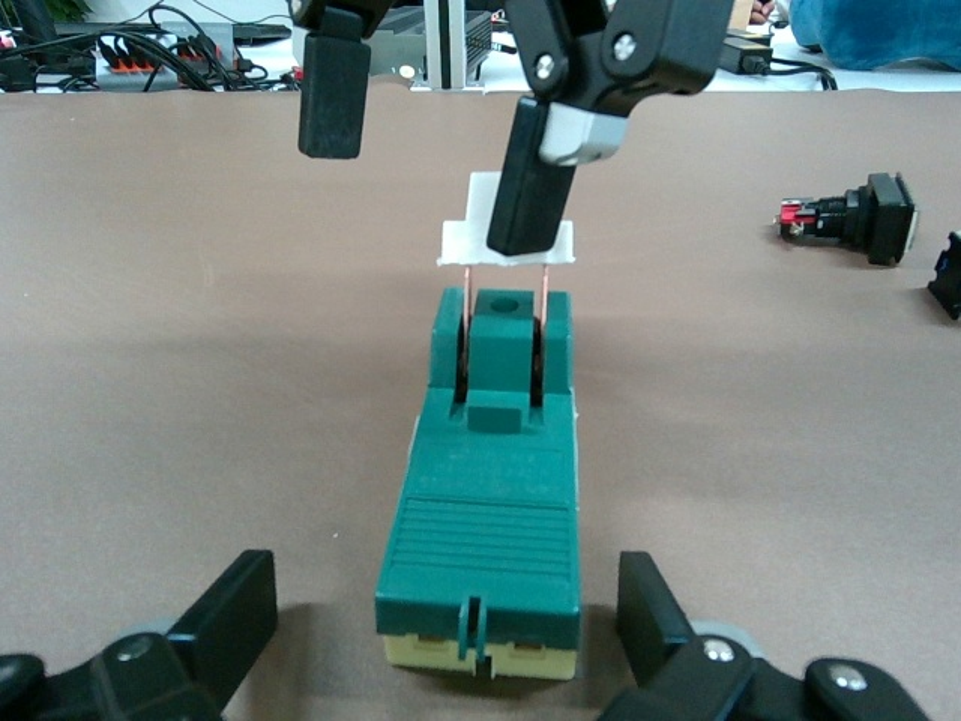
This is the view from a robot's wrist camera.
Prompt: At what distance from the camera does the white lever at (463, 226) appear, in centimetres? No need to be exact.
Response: 18 centimetres.

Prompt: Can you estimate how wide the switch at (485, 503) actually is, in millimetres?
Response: 43 millimetres.

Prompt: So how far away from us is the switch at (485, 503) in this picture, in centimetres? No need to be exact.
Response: 14 centimetres.

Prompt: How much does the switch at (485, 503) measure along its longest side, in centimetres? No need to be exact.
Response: 11 centimetres.

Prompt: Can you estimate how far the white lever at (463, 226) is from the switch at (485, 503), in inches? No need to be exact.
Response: 3 inches.

